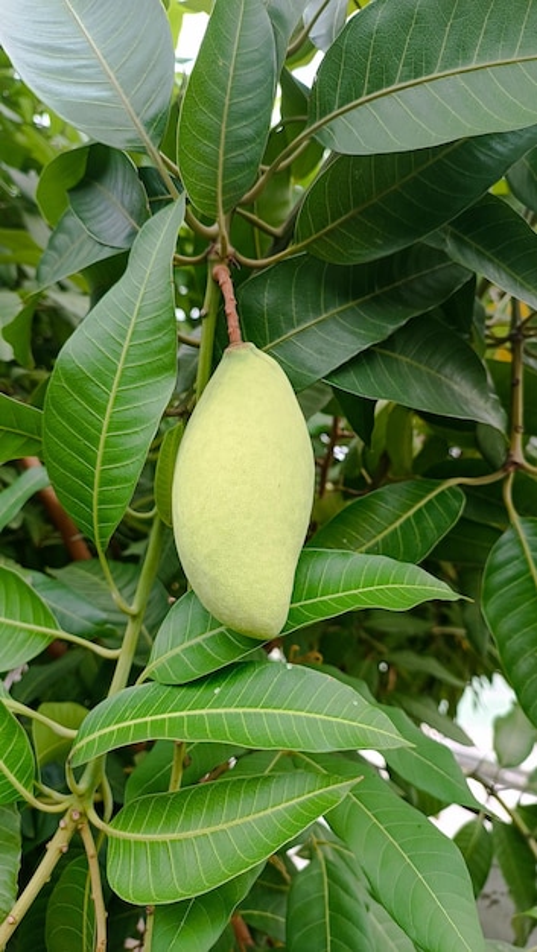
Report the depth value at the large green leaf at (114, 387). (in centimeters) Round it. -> 55
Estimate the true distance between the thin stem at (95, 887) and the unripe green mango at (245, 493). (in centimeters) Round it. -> 19
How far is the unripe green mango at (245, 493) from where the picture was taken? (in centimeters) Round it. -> 50
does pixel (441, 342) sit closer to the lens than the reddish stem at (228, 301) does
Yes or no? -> No.
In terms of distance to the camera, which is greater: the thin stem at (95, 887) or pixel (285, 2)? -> pixel (285, 2)
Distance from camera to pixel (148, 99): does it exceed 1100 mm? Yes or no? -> No.
